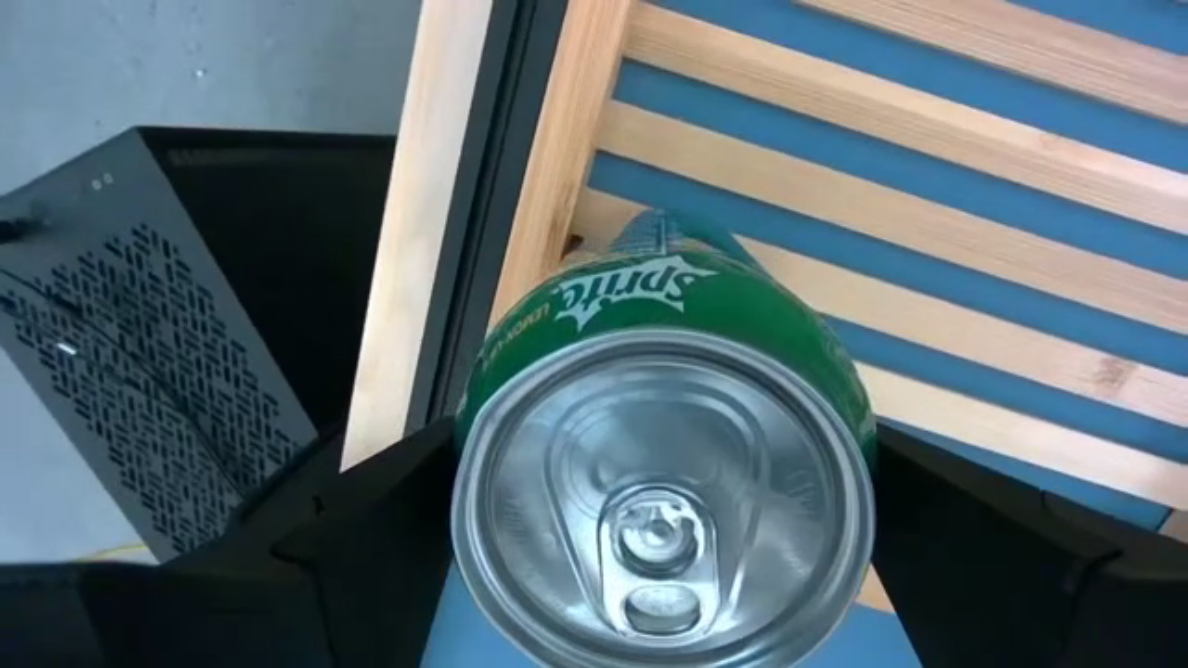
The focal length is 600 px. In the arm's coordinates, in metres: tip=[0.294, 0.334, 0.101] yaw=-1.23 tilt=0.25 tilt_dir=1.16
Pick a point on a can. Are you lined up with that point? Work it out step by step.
Can: pixel (661, 522)
Going straight down, the gripper lands at: (655, 443)
Offset right in the picture ≈ 0.004 m
Offset up in the picture ≈ 0.001 m
Picture right, in the arm's axes = (cos(yaw), sin(yaw)) = (cos(-1.23), sin(-1.23)) = (0.334, -0.942)
Picture up, in the arm's axes = (-sin(yaw), cos(yaw)) = (0.942, 0.334)
Move = offset right × picture right + offset up × picture up = 0.004 × (0.334, -0.942) + 0.001 × (0.942, 0.334) = (0.002, -0.003) m
New position = tip + move = (0.294, 0.334) + (0.002, -0.003) = (0.296, 0.331) m
Length of the move = √(0.002² + (-0.003)²) = 0.004 m
Lined up (within 0.02 m)? 0.004 < 0.02, so yes
